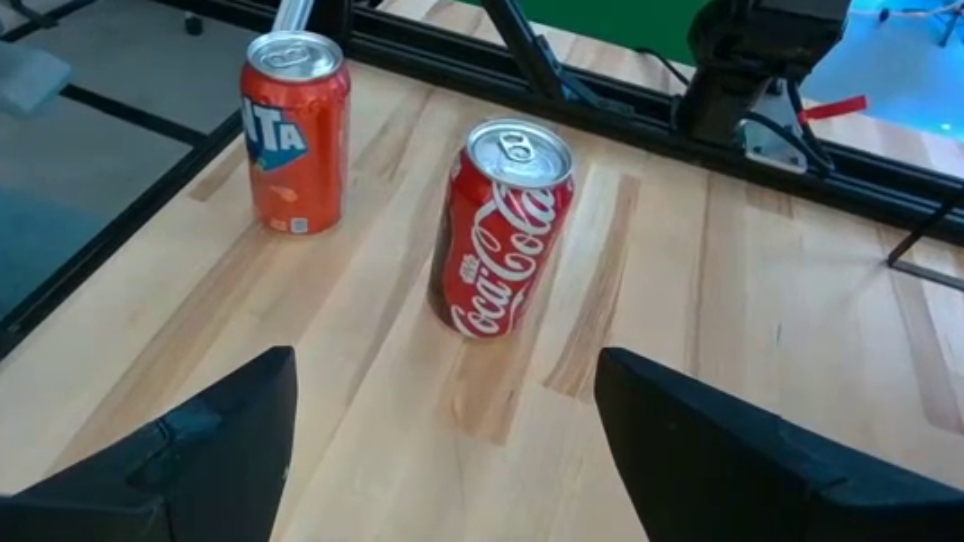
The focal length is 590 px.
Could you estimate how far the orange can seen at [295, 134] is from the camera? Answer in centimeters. Looks like 34.1 cm.
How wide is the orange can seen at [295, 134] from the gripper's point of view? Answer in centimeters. Best guess: 6.1 cm.
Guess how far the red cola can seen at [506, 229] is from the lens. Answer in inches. Close to 11.5 in.
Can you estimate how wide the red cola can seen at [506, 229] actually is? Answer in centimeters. About 6.0 cm across.
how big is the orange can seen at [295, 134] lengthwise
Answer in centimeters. around 12.6 cm
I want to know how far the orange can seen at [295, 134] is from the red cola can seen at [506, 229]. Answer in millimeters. Roughly 138 mm in a straight line.
